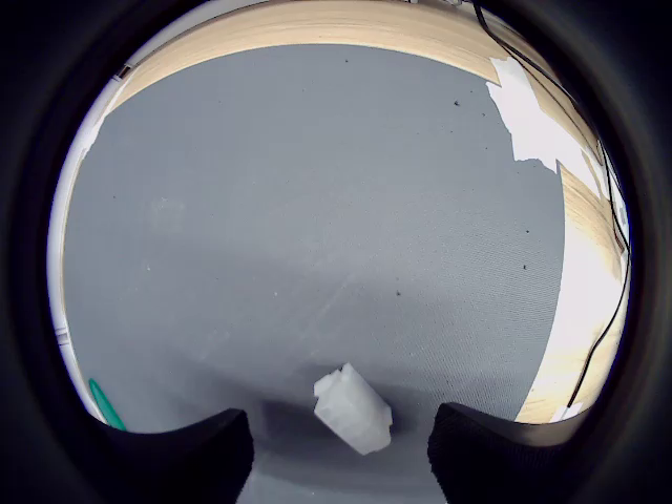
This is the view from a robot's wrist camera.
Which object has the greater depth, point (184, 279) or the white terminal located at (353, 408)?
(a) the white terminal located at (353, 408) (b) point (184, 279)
(b) point (184, 279)
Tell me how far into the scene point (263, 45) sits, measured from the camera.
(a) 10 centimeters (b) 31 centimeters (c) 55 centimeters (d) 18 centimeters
(a) 10 centimeters
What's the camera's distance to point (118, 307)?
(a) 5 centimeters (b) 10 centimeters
(b) 10 centimeters
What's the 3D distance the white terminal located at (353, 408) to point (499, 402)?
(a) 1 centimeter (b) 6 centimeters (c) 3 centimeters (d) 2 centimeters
(b) 6 centimeters
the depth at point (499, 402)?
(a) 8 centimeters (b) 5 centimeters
(a) 8 centimeters
